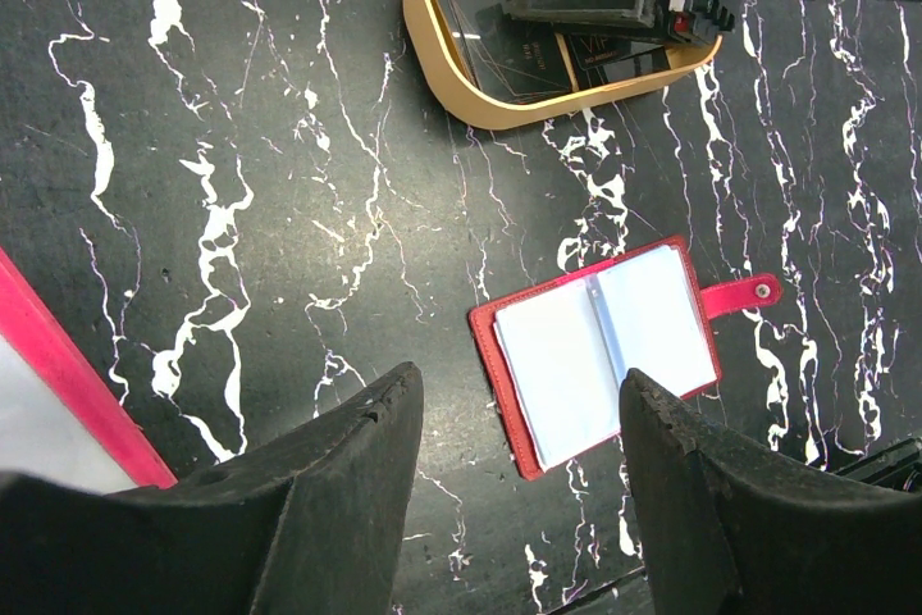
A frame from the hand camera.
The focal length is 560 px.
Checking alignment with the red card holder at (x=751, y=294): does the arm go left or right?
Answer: right
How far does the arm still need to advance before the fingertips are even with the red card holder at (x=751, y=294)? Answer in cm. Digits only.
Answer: 18.1
